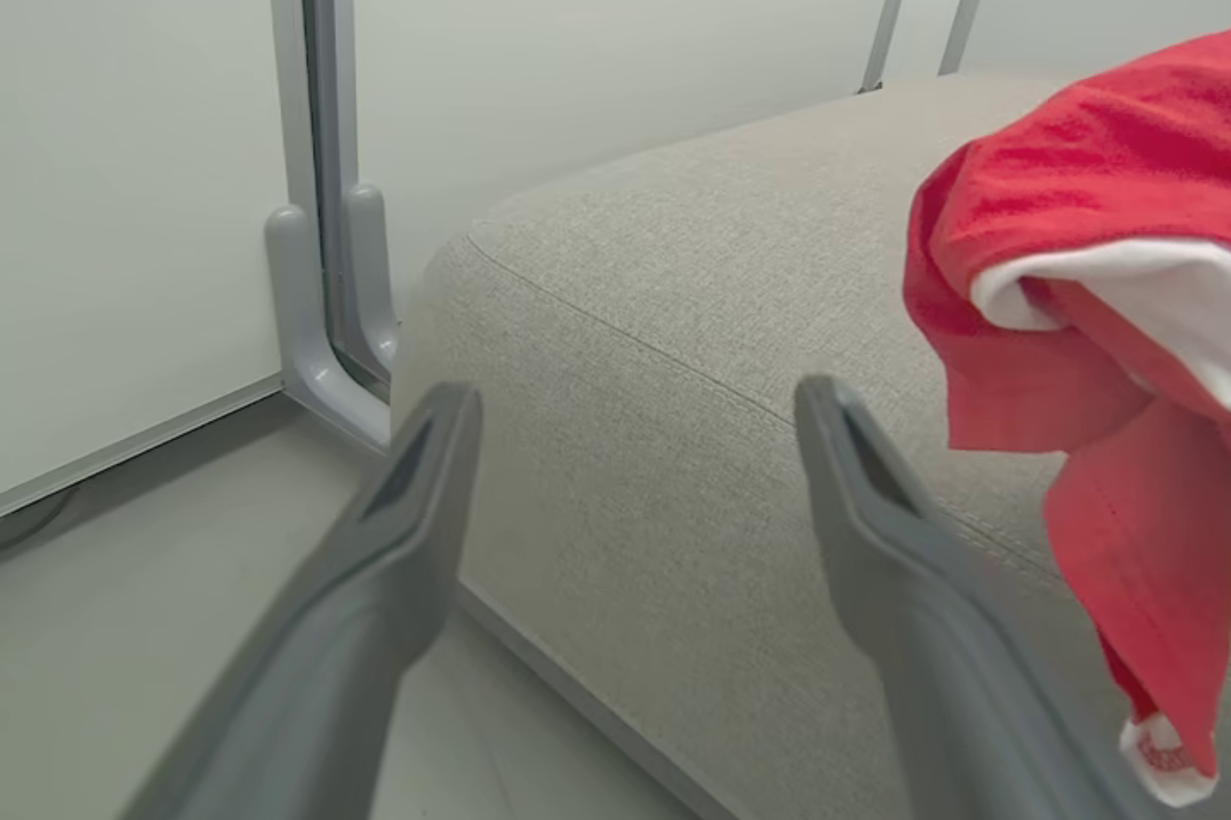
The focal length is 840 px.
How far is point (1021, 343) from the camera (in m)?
0.20
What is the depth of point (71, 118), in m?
0.55
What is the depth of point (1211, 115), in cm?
19.3
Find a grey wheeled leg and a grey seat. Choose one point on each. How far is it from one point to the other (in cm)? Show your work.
Grey wheeled leg: at (326, 391), depth ≈ 77.4 cm
Grey seat: at (637, 302), depth ≈ 43.5 cm
Offset in the image plane ≈ 30.8 cm
Depth offset = 77.4 - 43.5 = 33.9 cm
Total distance = sqrt(offset in the image plane^2 + depth offset^2) = sqrt(30.8^2 + 33.9^2) = 45.8 cm
